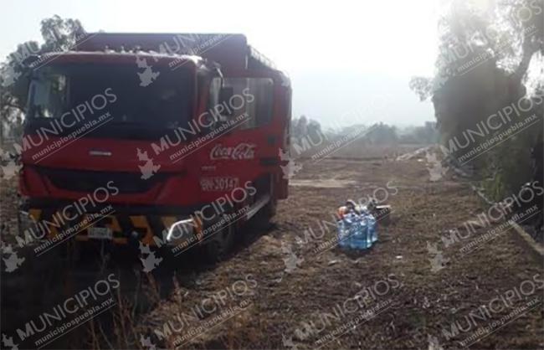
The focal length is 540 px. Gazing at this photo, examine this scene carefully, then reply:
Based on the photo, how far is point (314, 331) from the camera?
474 centimetres

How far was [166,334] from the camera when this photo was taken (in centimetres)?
461

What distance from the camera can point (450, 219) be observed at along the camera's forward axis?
10.2 metres

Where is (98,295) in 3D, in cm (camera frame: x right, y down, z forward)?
(-182, 126, 567)

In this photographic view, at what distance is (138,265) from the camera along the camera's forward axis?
6.90 m

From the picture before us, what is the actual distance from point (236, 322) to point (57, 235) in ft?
8.88

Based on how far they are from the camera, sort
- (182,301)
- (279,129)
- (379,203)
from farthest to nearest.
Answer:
(379,203) > (279,129) > (182,301)

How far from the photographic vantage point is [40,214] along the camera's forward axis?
20.6ft

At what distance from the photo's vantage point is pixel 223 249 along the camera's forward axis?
743cm

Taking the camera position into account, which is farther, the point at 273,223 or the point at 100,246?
the point at 273,223

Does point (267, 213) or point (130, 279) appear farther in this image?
point (267, 213)

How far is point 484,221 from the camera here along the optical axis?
9555 mm

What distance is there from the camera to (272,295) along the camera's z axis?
572cm

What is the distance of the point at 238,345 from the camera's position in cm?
440

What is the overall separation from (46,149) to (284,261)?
10.7ft

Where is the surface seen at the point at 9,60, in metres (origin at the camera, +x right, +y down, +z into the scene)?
(-5.41, -2.36, 11.16)

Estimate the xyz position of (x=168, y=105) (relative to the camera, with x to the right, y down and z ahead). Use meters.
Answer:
(-1.19, -0.80, 6.25)

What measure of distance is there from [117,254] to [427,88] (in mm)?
27149

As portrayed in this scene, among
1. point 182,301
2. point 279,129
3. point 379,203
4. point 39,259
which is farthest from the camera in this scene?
point 379,203

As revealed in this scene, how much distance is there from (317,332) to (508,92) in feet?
55.0

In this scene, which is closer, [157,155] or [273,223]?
[157,155]

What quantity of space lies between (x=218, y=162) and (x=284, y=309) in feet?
7.28

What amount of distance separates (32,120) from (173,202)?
1.97m
